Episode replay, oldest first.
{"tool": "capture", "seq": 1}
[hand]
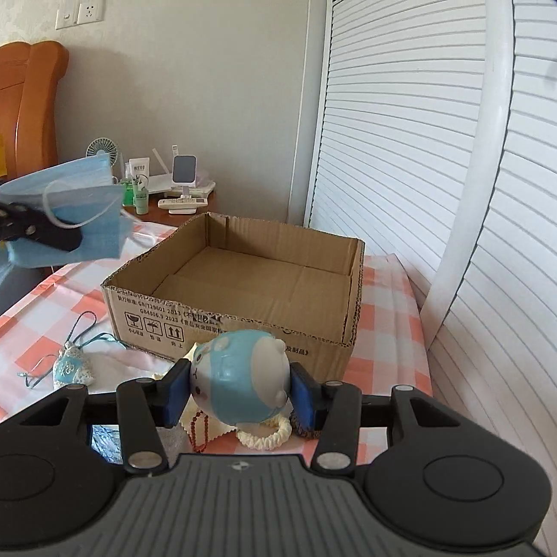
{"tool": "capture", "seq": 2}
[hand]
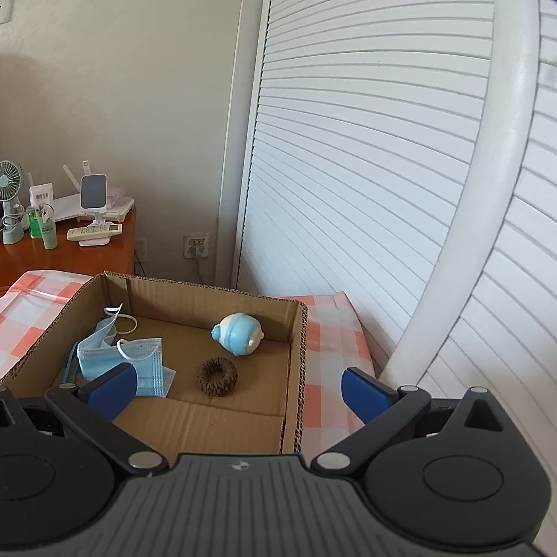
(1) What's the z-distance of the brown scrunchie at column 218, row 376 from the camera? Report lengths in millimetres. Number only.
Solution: 328
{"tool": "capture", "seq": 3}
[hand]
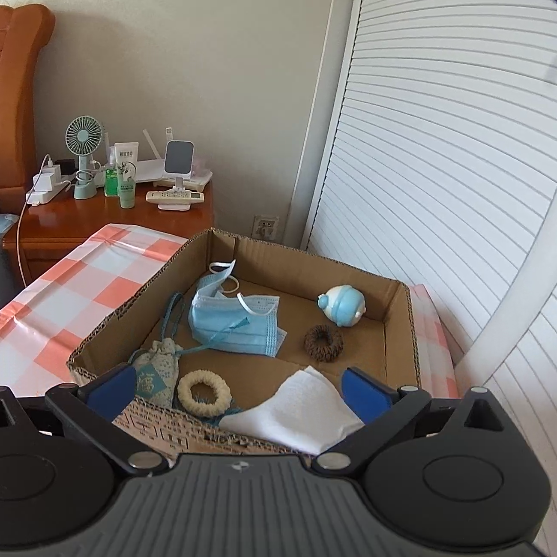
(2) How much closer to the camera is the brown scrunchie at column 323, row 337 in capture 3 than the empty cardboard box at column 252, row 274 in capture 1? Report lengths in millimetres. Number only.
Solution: 126
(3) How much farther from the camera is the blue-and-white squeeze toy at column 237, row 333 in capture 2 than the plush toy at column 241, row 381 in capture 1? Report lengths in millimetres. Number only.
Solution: 223
